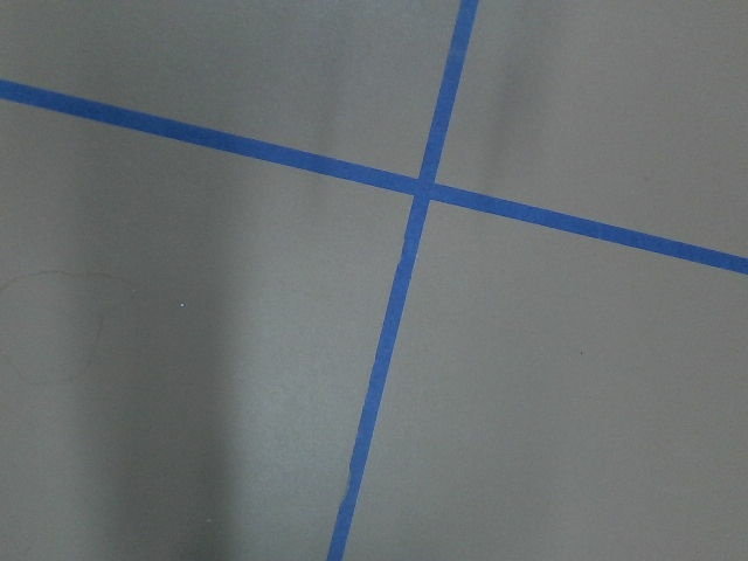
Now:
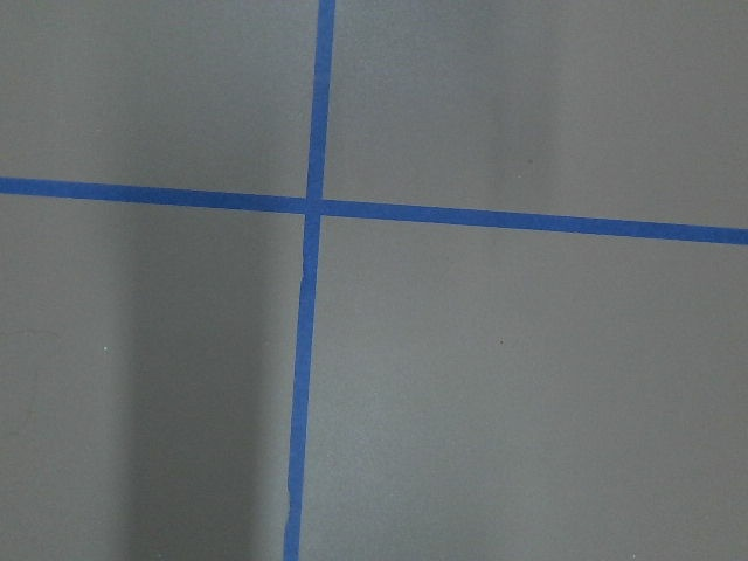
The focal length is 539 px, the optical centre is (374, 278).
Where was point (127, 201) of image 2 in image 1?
[230, 152]
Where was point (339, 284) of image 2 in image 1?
[436, 273]
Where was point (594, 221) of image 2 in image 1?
[691, 248]
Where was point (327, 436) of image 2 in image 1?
[397, 421]
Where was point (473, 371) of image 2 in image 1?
[550, 376]
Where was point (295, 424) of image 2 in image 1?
[367, 406]
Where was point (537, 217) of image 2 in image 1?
[639, 236]
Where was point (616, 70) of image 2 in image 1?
[743, 102]
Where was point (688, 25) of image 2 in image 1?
out of view
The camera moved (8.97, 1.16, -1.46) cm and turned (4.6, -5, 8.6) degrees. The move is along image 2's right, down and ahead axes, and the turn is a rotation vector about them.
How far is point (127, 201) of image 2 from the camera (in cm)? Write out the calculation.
In image 1: (230, 152)
Lens distortion: small
With the camera's turn undone = (230, 152) rotated by (-4.6, 5, -8.6) degrees = (267, 217)
Disparity in x = 267 − 127 = 140 px
Pixels from centre = 267 − 374 = -107 px
Depth = (focal length × move right − pixels from centre × move ahead) / disparity = (539 × 8.97 − (-107) × (-1.46)) / 140 = (4834.83 − 156.22) / 140 = 4678.61 / 140 = 33.4 cm
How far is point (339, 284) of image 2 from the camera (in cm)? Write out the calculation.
In image 1: (436, 273)
Lens distortion: small
With the camera's turn undone = (436, 273) rotated by (-4.6, 5, -8.6) degrees = (486, 303)
Disparity in x = 486 − 339 = 147 px
Pixels from centre = 486 − 374 = 112 px
Depth = (focal length × move right − pixels from centre × move ahead) / disparity = (539 × 8.97 − 112 × (-1.46)) / 147 = (4834.83 − (-163.52)) / 147 = 4998.35 / 147 = 34.0 cm
